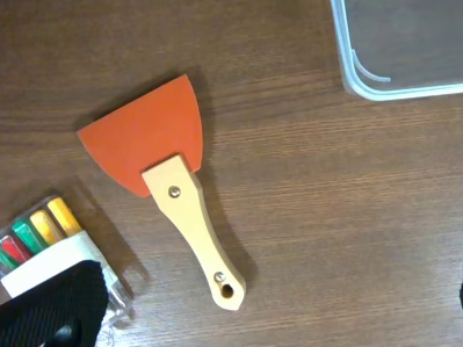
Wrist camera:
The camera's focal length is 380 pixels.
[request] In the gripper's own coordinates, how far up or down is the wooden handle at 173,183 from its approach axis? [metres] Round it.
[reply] Down: 0.08 metres
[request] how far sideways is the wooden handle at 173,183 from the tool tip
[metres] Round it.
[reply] Left: 0.09 metres
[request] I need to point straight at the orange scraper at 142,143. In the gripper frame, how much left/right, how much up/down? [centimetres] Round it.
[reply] Left: 11 centimetres; down: 5 centimetres
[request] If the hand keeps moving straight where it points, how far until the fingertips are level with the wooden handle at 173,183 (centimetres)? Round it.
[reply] 18 centimetres
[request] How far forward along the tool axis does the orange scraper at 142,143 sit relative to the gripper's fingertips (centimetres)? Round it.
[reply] 19 centimetres
